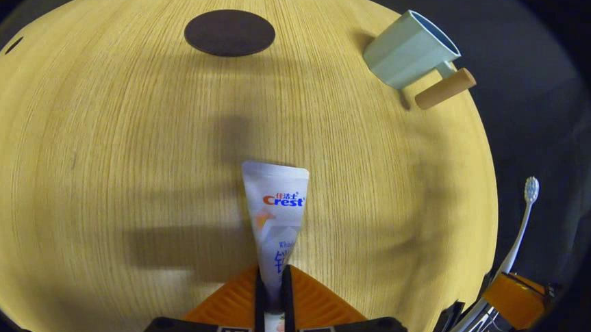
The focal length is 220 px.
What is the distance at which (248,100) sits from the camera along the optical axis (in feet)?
0.604

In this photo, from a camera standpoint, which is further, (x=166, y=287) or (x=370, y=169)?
(x=370, y=169)

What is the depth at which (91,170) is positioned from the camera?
0.386 feet

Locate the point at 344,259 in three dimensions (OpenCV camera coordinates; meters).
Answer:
(0.047, 0.096, 0.182)

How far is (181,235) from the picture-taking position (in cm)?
13.6

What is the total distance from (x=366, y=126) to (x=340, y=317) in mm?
208

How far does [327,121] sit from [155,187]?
16.6cm

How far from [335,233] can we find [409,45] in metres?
0.260

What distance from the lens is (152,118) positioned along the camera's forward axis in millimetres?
147

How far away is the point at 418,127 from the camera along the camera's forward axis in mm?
274

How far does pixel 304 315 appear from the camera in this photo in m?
0.077

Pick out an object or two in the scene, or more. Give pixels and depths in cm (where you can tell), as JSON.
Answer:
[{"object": "desktop", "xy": [109, 150], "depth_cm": 12.8}, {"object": "toothpaste", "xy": [276, 212]}]

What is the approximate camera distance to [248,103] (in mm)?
183

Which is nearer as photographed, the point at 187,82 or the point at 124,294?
the point at 124,294

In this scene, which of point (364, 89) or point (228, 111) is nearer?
point (228, 111)

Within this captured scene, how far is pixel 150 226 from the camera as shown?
0.422 ft

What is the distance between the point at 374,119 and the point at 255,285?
223mm

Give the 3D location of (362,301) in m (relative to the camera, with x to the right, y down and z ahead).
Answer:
(0.075, 0.157, 0.179)
